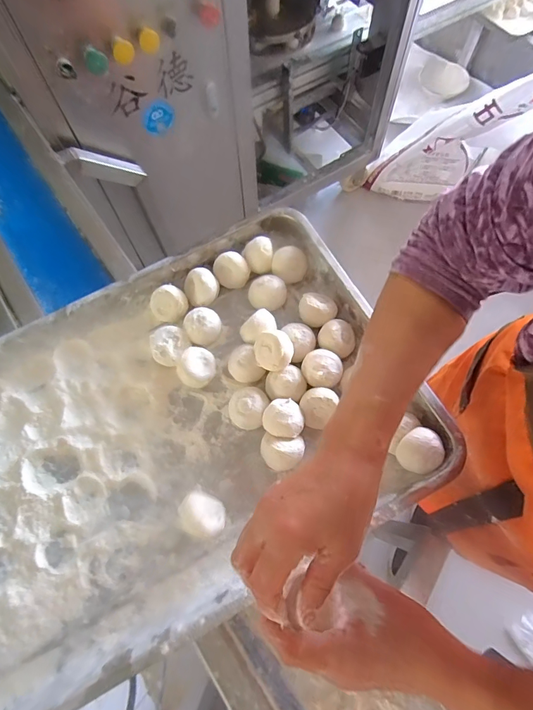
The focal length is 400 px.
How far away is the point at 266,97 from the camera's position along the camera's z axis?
3.538 ft

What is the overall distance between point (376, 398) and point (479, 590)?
1.161 meters

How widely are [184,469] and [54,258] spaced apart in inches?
14.64

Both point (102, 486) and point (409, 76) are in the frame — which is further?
point (409, 76)

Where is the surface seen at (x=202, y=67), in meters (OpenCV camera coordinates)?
(-0.134, -0.599, 0.830)

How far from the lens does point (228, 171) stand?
109.4 centimetres

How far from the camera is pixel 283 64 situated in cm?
106.5

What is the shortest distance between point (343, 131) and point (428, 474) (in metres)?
1.297

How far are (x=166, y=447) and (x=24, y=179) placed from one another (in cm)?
49.6

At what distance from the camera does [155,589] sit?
1.333 ft

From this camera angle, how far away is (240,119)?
100.0 centimetres

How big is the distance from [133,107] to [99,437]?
686mm

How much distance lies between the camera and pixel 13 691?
0.379 meters

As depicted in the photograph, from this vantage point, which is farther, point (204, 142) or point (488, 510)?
point (204, 142)

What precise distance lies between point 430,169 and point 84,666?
1.462 metres

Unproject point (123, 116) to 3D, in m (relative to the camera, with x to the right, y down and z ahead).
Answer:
(-0.291, -0.487, 0.814)

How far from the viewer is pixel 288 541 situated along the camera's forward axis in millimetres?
256

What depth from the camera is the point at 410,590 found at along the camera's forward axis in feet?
1.659

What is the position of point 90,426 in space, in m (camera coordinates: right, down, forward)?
(-0.207, 0.085, 0.470)

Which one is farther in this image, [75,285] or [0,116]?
[0,116]

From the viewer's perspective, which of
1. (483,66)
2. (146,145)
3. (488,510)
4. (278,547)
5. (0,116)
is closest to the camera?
(278,547)

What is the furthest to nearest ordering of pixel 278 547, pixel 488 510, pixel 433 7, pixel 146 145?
pixel 433 7
pixel 146 145
pixel 488 510
pixel 278 547

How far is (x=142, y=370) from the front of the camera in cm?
49.2
